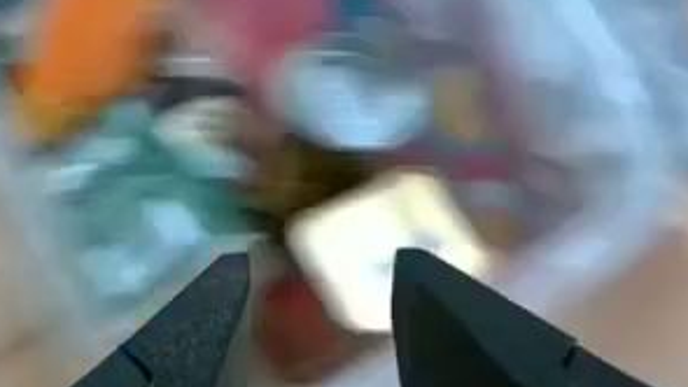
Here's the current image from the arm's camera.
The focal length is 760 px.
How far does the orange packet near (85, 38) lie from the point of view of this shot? About 28 cm.
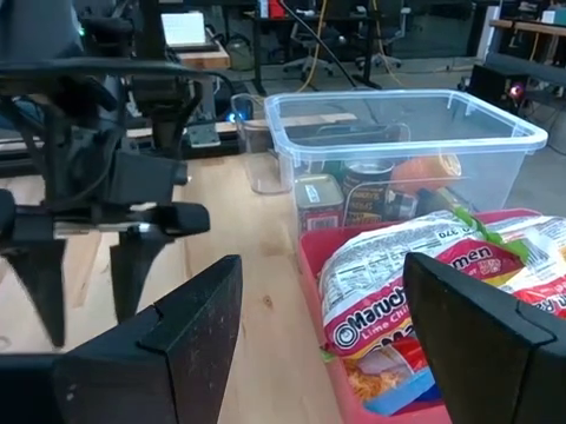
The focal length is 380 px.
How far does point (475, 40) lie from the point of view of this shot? About 457 cm.
